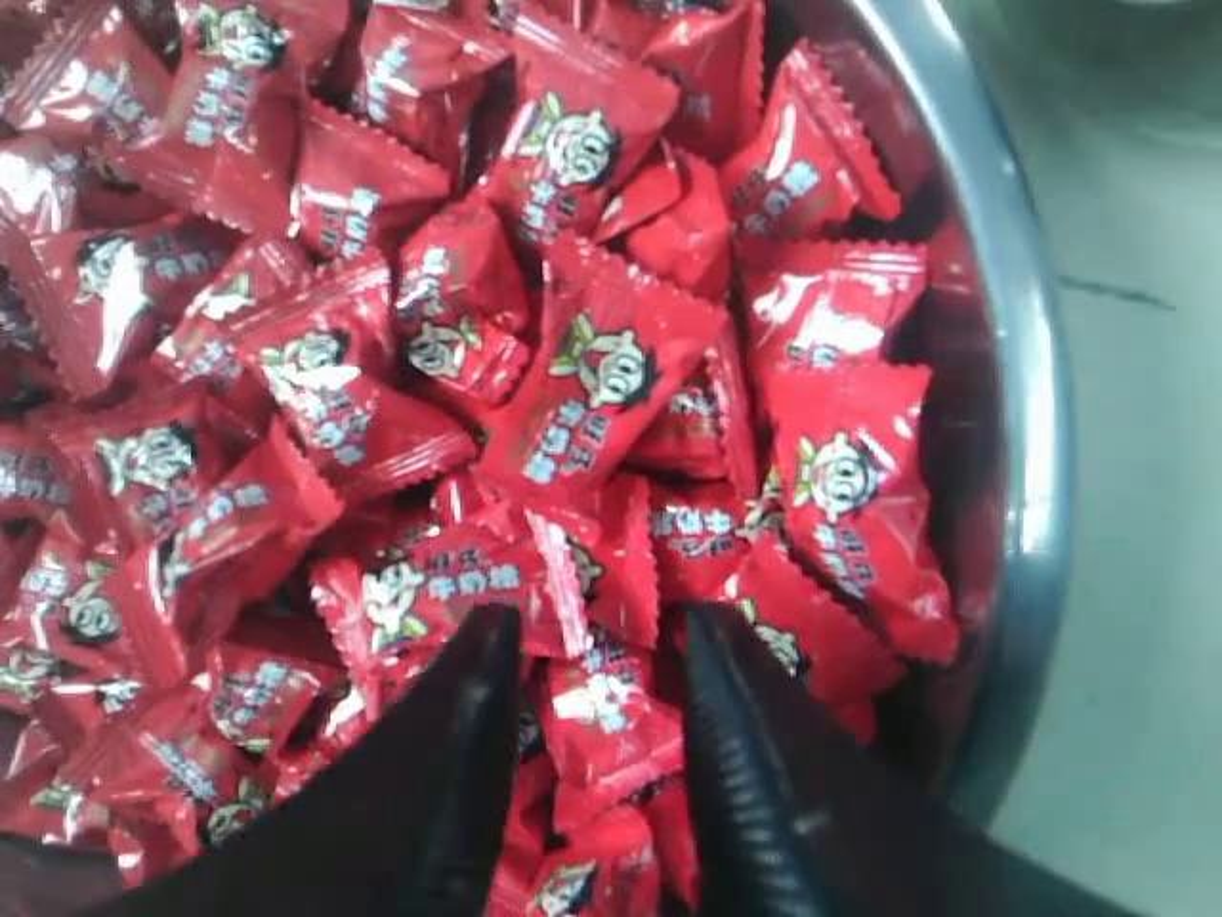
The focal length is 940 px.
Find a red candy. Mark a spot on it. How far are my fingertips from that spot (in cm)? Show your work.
Where the fingertips would meet: at (604, 668), depth ≈ 12.0 cm
Red candy: at (850, 419), depth ≈ 13.6 cm
Ahead = object depth − fingertip depth = 13.6 − 12.0 = 1.6 cm
Right of the fingertips ≈ 3.6 cm
Down from the fingertips ≈ -3.2 cm
Straight-line distance = √(ahead² + right² + down²) = √(1.6² + 3.6² + (-3.2)²) = 5.1 cm
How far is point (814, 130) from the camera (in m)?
0.14
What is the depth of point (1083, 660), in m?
0.16
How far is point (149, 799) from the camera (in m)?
0.17
